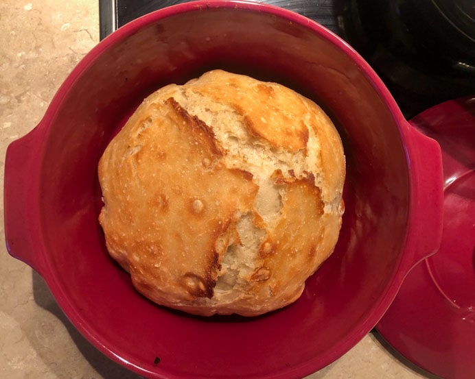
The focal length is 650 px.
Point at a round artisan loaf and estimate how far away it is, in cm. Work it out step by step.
Position in the image: (224, 195)
Edges: (123, 265), (331, 121)
Size in the image = sqrt((331 - 123)**2 + (265 - 121)**2) = 253 px
True size ~ 17.9 cm
Distance = focal length * true size / size in the image = 650 * 17.9 / 253 = 46.0 cm
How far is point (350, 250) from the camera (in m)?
0.51
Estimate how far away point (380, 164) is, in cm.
49.0
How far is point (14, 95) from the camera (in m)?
0.56
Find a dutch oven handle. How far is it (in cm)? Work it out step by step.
Position in the image: (423, 197)
Edges: (422, 260), (423, 135)
Size in the image = sqrt((423 - 422)**2 + (260 - 135)**2) = 125 px
True size ~ 8.6 cm
Distance = focal length * true size / size in the image = 650 * 8.6 / 125 = 44.7 cm
